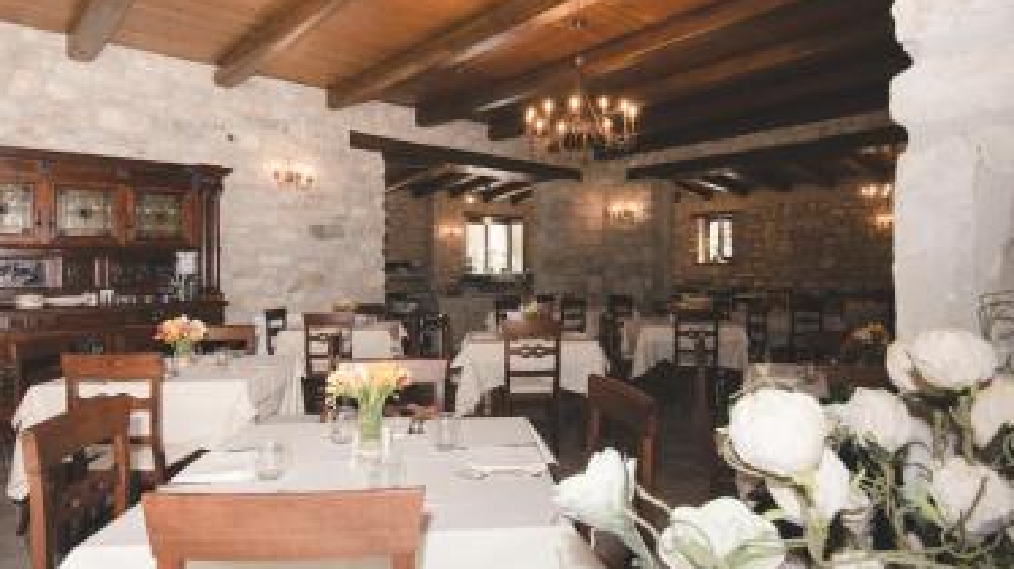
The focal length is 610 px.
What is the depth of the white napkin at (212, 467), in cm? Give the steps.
Endpoints: (169, 479), (257, 478)
Actual size: about 25.9 cm
Size in the image = sqrt((257 - 169)^2 + (479 - 478)^2) = 88 px
Distance = focal length * actual size / size in the image = 610 * 25.9 / 88 = 179.5 cm
